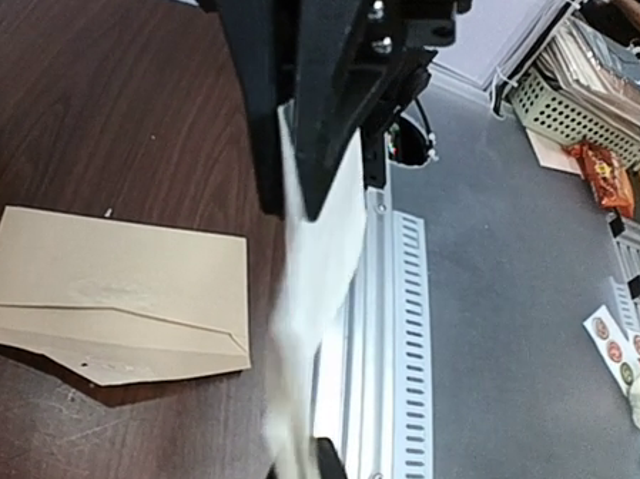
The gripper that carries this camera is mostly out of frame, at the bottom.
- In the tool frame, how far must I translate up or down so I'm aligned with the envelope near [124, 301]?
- 12.6 cm down
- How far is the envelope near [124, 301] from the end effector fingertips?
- 29.8 cm
